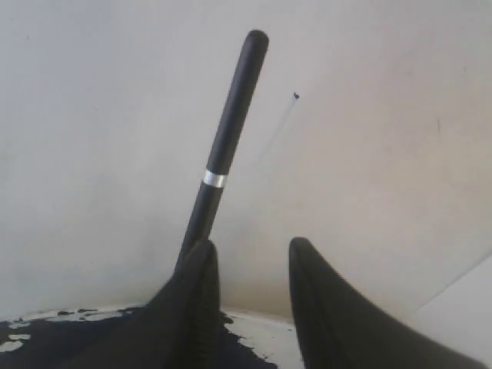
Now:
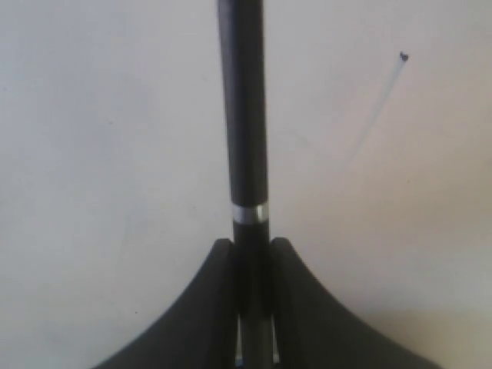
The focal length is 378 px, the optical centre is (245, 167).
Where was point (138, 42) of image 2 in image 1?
[128, 65]
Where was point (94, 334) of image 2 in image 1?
[55, 280]
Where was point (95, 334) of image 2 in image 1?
[57, 280]
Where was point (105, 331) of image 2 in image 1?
[65, 279]
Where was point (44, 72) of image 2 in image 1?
[61, 75]
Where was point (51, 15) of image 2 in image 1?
[74, 40]
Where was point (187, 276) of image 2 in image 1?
[136, 239]
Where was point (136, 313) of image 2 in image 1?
[92, 266]
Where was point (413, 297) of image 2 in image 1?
hidden
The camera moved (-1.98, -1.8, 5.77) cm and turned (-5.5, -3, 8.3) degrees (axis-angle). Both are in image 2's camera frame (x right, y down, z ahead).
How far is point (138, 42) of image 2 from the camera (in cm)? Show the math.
Same point in image 1: (128, 65)
Lens distortion: small
With the camera's turn undone = (128, 65) rotated by (5.5, 3, -8.3) degrees = (130, 44)
Shift in x = 130 − 138 = -8 px, too small to triangulate
Depth ≈ 11.3 cm
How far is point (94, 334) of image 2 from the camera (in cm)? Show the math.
Same point in image 1: (55, 280)
Lens distortion: small
With the camera's turn undone = (55, 280) rotated by (5.5, 3, -8.3) degrees = (98, 263)
Shift in y = 263 − 334 = -71 px
Pixels from centre = 263 − 167 = 96 px
Depth = (focal length × move down − pixels from centre × move ahead) / shift = (378 × (-1.8) − 96 × 5.77) / (-71) = (-680.4 − 553.92) / (-71) = -1234.32 / (-71) = 17.4 cm
